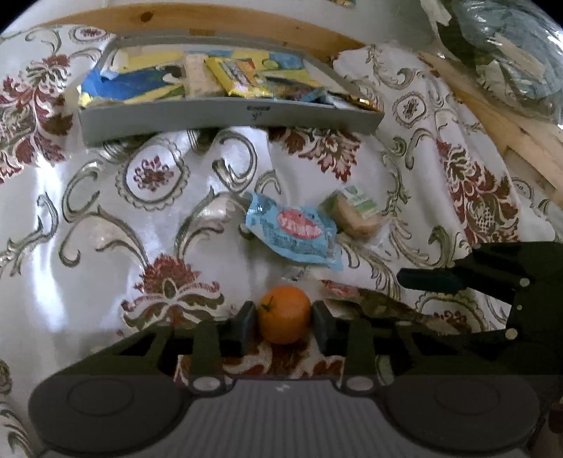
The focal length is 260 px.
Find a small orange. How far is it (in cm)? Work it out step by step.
Position in the image: (284, 310)
Opposite edges: (284, 285), (284, 344)
Size in the image = 344 − 285 = 59 px
True size ≈ 3.3 cm
Depth = focal length × true size / size in the image = 260 × 3.3 / 59 = 14.5 cm
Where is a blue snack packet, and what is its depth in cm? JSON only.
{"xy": [302, 234], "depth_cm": 21.1}
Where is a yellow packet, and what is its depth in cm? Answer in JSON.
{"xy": [237, 75], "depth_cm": 22.7}
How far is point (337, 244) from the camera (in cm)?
23.0
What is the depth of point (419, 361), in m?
0.064
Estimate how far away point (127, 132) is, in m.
0.189
